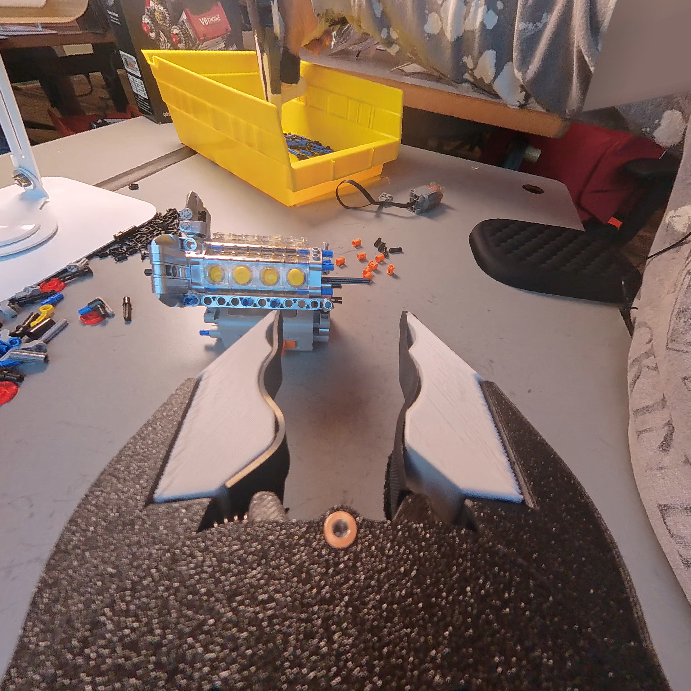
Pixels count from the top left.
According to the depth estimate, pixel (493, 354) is 24.5cm from the camera.
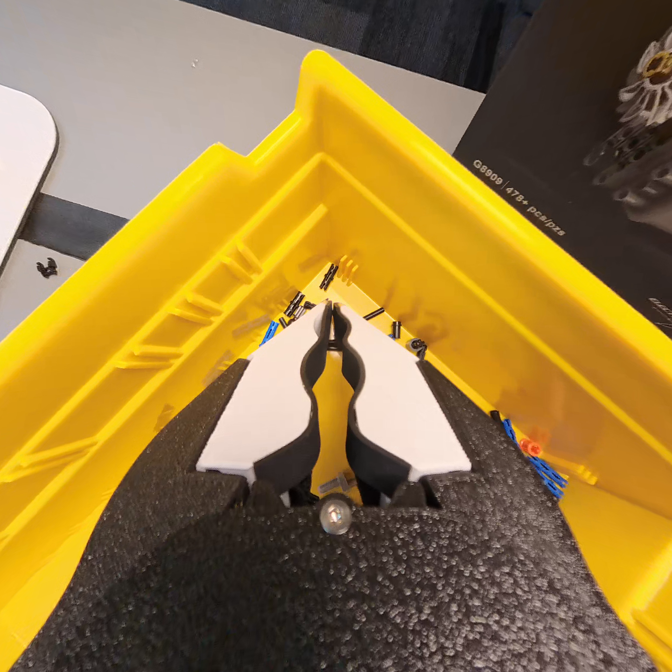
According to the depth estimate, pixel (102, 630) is 3.9cm from the camera.
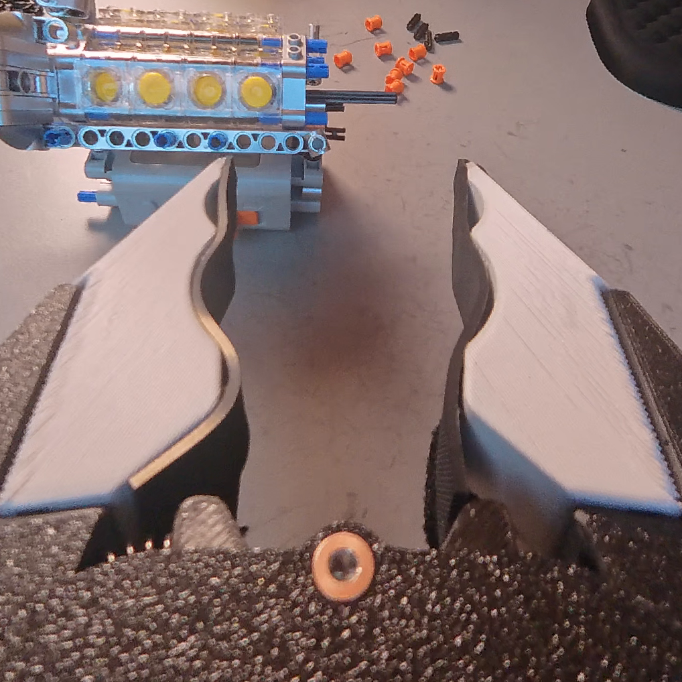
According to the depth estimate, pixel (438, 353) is 20.1cm from the camera.
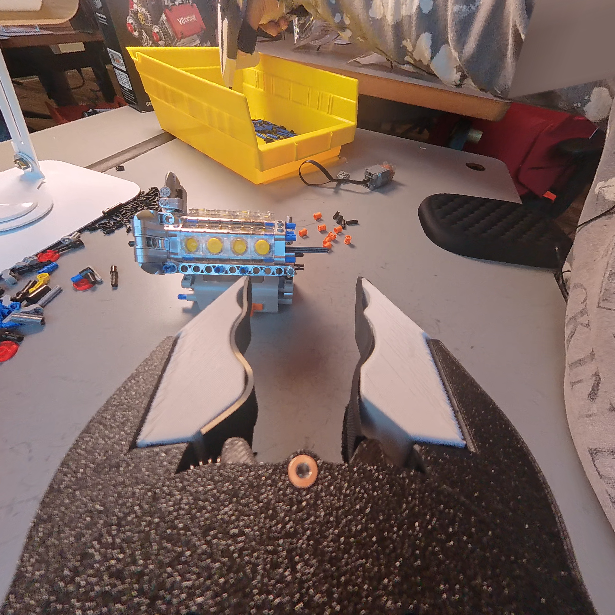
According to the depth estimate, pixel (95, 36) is 134.4cm from the camera.
